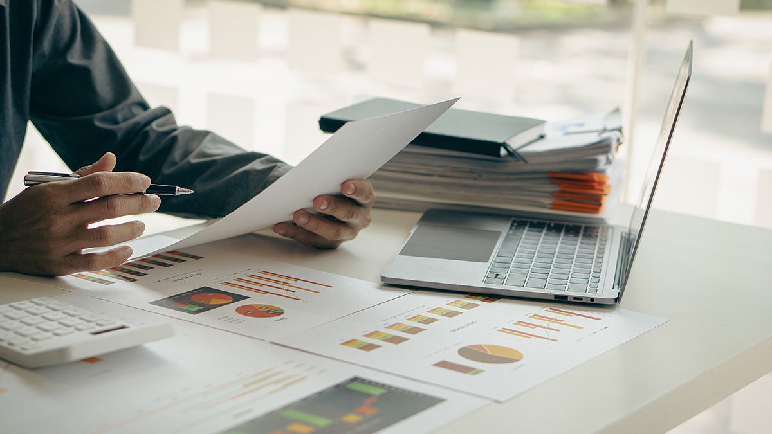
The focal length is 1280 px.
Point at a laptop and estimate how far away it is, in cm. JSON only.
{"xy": [533, 243], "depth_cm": 120.0}
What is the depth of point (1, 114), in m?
1.34
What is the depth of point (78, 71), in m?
1.36
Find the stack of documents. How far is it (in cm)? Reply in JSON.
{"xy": [509, 179], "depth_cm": 131.8}
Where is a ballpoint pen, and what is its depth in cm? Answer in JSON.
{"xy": [62, 176], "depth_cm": 108.3}
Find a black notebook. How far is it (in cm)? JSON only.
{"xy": [450, 127], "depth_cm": 133.5}
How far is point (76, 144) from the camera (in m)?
1.39
